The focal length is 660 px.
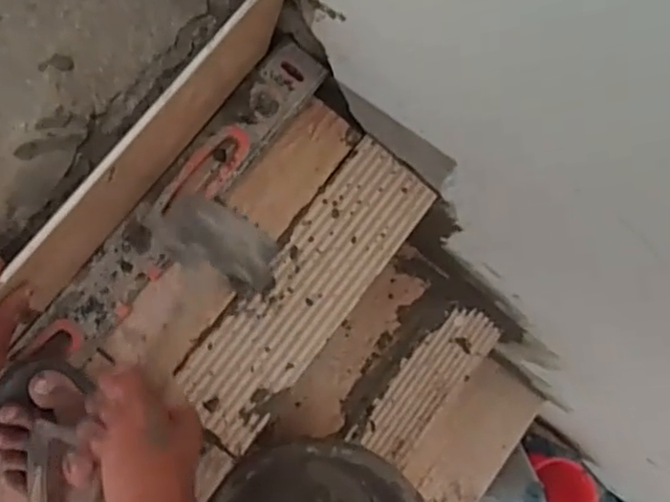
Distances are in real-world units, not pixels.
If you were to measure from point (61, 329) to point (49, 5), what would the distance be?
11.63 inches

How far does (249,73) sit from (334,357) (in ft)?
1.390

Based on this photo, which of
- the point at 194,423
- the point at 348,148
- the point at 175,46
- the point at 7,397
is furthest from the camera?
the point at 348,148

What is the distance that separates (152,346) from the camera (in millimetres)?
639

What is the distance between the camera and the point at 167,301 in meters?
0.646

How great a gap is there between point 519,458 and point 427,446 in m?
0.220

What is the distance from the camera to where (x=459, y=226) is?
0.758 m

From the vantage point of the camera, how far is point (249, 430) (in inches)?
25.66

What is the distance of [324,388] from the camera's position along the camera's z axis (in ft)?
2.960

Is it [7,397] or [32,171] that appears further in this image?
[7,397]

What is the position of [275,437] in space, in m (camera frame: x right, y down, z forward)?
(-0.083, 0.248, 0.884)

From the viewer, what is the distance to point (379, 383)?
921 mm

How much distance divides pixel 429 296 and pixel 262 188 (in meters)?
0.361

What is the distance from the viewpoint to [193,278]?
65.3 centimetres

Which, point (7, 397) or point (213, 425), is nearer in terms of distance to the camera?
point (7, 397)

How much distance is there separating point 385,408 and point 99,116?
0.596 m

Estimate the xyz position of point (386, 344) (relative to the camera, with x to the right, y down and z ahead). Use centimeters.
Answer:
(6.6, 12.7, 92.9)

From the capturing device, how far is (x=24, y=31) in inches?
17.84

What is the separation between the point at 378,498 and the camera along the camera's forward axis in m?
0.811

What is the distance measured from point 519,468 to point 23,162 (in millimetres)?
1128

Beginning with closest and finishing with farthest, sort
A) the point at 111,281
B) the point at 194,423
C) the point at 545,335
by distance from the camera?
1. the point at 194,423
2. the point at 111,281
3. the point at 545,335

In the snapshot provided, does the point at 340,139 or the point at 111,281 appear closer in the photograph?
the point at 111,281

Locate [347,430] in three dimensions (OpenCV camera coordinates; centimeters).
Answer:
(1.2, 24.0, 90.2)
